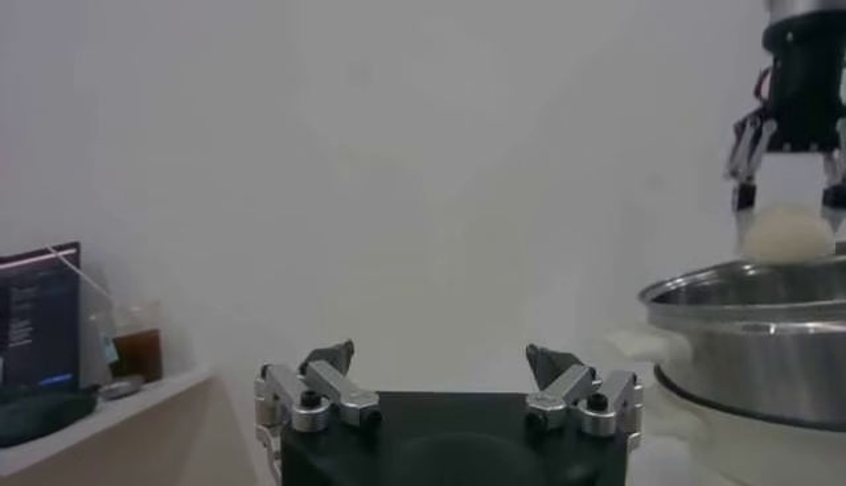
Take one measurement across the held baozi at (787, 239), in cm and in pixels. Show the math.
Real size ≈ 5.0 cm
Opposite edges: (785, 207), (789, 262)
Size in pixels = √((789 - 785)² + (262 - 207)²) = 55 px
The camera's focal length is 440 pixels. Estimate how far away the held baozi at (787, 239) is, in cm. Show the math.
Distance from the camera = focal length · real size / size in pixels = 440 · 5.0 / 55 = 40.0 cm
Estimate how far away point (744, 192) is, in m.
0.394
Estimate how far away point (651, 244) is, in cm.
67.0
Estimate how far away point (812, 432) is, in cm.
26.6
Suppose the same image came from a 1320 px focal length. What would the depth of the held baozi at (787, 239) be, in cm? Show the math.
Distance from the camera = focal length · real size / size in pixels = 1320 · 5.0 / 55 = 120.0 cm
